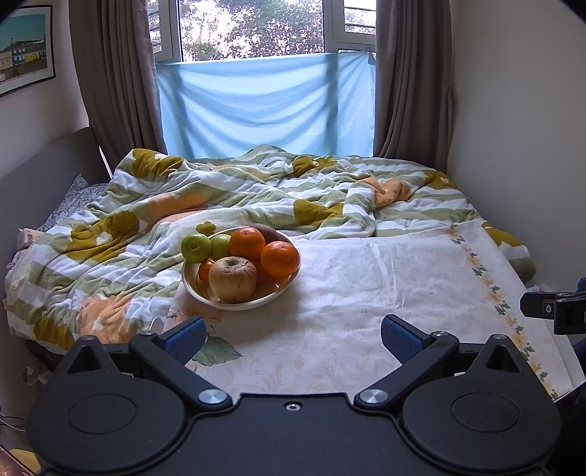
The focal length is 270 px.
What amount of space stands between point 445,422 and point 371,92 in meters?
1.71

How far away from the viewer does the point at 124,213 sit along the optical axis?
87.4cm

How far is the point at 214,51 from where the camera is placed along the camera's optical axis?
118.3 cm

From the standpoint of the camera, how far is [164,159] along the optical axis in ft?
3.35

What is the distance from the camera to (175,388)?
0.212 ft

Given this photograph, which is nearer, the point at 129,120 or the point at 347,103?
the point at 129,120

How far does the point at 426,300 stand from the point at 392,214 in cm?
61.8

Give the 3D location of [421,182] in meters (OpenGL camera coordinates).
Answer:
(0.576, 0.328, -1.095)

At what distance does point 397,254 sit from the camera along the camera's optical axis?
481mm

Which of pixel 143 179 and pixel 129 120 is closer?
pixel 143 179

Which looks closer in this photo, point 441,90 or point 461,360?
point 461,360

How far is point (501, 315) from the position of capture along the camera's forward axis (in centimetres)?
35.0

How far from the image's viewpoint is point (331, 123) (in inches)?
58.58

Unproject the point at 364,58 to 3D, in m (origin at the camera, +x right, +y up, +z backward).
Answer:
(0.412, 1.133, -1.222)

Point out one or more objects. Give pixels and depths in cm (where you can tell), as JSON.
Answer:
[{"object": "rumpled green-striped duvet", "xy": [256, 187], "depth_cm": 102.6}, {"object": "pale blue sheet", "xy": [264, 106], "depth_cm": 140.6}, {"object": "white floral-print cloth", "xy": [366, 293], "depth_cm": 41.3}, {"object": "shallow cream bowl", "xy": [205, 293]}, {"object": "wrinkled tan apple", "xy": [233, 278], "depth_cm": 36.2}]

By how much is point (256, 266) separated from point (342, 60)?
1.43 meters

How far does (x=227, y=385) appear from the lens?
0.998 feet

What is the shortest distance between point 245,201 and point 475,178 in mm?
1096
